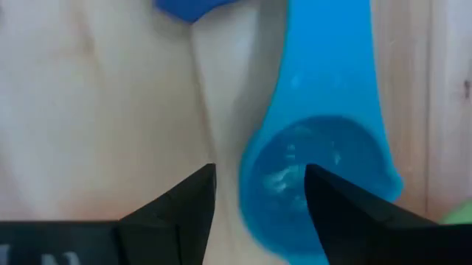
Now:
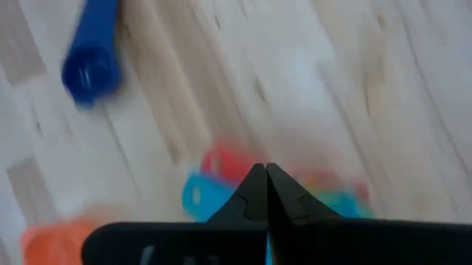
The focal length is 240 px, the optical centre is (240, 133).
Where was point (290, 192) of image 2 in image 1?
on the gripper
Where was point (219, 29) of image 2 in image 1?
out of view
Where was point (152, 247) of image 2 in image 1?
on the gripper
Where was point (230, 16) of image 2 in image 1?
out of view
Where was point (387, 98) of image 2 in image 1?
out of view
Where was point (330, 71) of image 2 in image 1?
out of view
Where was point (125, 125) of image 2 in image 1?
[211, 81]
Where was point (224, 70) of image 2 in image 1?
[428, 35]
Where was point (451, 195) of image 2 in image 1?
out of view
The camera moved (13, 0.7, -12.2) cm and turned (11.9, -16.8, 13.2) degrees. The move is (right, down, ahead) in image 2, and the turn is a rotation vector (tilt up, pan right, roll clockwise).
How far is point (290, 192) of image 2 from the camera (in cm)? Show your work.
In image 1: it moves with the camera, so can't triangulate
Depth by eye ~ 7.6 cm
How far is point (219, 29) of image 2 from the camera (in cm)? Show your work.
In image 1: out of view, so can't triangulate
Depth by eye ~ 22.1 cm
